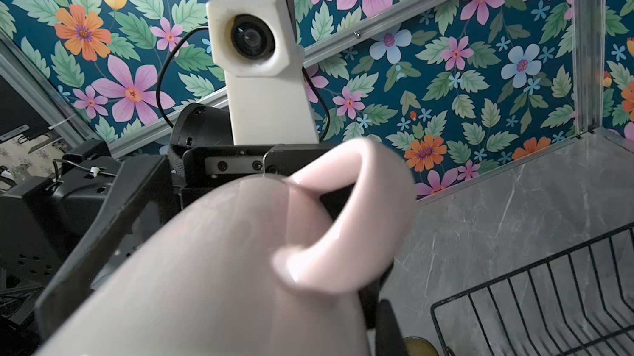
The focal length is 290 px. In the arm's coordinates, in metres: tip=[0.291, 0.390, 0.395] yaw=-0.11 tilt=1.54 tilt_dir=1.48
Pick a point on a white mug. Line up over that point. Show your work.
White mug: pixel (265, 260)
Spot straight below the gripper: (354, 316)
Offset right in the image ≈ -0.006 m
Offset up in the image ≈ -0.013 m (measured parallel to the ground, though from here the point appears above the landing spot)
Image right, in the arm's axes = (cos(yaw), sin(yaw)) = (cos(-0.11), sin(-0.11)) = (0.994, -0.110)
Image up, in the arm's axes = (-sin(yaw), cos(yaw)) = (0.110, 0.994)
Move = offset right × image right + offset up × image up = -0.006 × (0.994, -0.110) + (-0.013) × (0.110, 0.994) = (-0.007, -0.012) m
Target = tip + move = (0.291, 0.390) + (-0.007, -0.012) = (0.284, 0.378) m
Length of the move = √((-0.007)² + (-0.012)²) = 0.014 m
Lined up before the move (within 0.02 m)? 0.014 < 0.02, so yes
